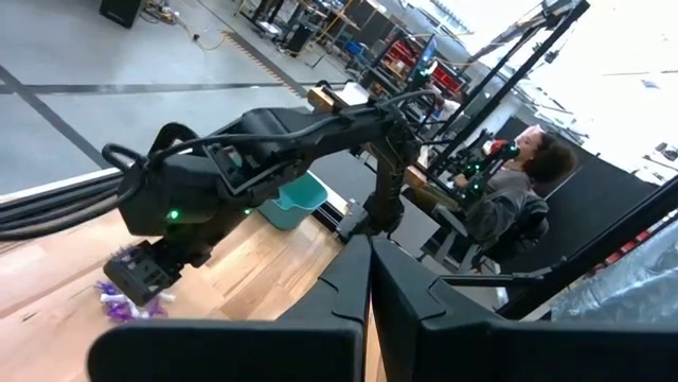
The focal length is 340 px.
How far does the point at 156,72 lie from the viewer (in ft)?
9.046

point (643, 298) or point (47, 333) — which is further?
point (643, 298)

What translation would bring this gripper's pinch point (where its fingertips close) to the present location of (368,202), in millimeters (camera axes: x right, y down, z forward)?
(51, 0, 670)

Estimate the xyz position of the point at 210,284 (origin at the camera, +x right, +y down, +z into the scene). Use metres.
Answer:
(-0.190, 0.132, 0.497)

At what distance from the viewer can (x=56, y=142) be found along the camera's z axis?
161.3 cm

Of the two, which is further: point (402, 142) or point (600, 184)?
point (600, 184)

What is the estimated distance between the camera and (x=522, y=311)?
2.471 feet

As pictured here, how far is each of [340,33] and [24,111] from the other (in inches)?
178.52

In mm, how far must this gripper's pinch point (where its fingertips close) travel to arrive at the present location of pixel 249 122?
265

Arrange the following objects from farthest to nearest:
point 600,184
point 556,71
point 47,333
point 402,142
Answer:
point 556,71
point 600,184
point 402,142
point 47,333

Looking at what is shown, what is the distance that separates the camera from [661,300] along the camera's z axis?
2.082m

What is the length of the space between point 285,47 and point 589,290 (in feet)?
16.915

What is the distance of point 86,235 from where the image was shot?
43.4 centimetres

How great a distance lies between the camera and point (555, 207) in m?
3.650

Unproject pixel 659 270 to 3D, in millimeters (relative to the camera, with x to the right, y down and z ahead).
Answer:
(2105, 504, 2243)

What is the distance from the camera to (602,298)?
247.4 cm

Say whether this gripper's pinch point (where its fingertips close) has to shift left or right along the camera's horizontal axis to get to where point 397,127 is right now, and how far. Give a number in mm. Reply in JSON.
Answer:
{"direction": "right", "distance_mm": 67}

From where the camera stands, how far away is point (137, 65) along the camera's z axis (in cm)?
265.5

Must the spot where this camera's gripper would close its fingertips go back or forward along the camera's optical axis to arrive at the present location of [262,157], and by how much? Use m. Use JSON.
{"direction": "forward", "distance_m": 0.215}

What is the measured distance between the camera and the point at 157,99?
2.468m

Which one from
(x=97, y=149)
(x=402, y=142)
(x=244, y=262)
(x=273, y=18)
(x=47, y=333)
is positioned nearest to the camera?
(x=47, y=333)

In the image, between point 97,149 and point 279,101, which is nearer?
point 97,149

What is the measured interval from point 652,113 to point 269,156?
5.542 metres

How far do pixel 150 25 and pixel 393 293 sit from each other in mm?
4134

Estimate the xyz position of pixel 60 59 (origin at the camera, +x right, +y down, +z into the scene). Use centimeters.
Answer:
(-174.4, -83.2, 211.0)

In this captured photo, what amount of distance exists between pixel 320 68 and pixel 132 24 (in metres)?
3.010

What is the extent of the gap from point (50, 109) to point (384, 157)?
6.596 feet
